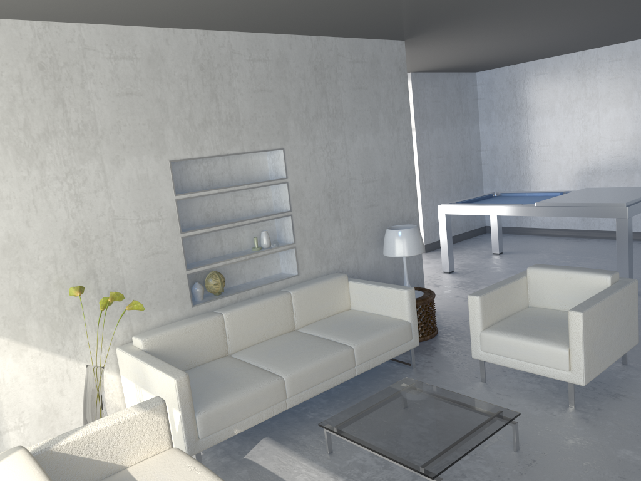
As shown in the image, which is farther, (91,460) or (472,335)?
(472,335)

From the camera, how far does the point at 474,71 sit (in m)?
8.26

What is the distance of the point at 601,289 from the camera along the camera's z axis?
11.7 feet

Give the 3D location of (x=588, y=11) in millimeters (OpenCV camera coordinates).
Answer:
(2212, -1886, 4577)

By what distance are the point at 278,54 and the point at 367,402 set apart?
2.54m

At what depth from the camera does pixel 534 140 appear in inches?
315

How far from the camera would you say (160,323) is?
361cm

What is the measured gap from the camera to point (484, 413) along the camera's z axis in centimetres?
291

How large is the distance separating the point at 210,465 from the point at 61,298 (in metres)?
1.28

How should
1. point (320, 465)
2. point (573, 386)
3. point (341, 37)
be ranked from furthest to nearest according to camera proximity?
point (341, 37)
point (573, 386)
point (320, 465)

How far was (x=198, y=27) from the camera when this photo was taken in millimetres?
3601

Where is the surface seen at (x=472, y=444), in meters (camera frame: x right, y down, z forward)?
(0.72, 0.97, 2.64)

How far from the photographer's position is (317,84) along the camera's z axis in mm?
4355

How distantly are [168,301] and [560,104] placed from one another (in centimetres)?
628

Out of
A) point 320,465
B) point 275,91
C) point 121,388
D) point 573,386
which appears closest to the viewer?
point 320,465

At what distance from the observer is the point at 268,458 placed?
307cm

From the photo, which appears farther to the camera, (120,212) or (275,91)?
(275,91)

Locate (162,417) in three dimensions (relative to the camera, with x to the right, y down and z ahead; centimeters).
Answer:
(-72, 81, 254)

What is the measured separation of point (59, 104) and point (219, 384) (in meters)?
1.83

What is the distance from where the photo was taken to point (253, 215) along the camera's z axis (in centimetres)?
425

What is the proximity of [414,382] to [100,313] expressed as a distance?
6.11 feet

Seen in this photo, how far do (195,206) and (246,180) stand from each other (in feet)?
1.57

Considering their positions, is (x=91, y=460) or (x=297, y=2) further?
(x=297, y=2)
